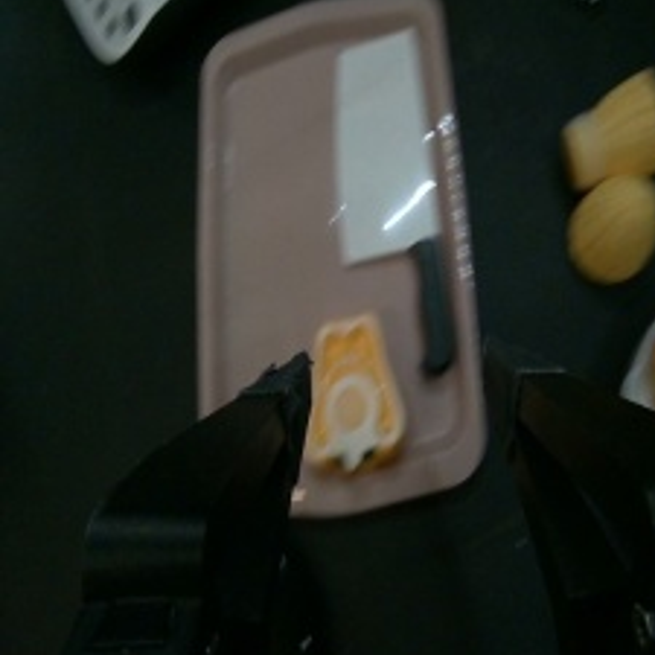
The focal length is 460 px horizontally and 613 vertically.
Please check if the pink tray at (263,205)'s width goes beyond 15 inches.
Nope.
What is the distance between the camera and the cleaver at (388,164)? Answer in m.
0.273 metres.
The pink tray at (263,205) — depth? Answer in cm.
28.3 centimetres.
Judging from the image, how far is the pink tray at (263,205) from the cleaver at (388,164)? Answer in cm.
8.0 centimetres.
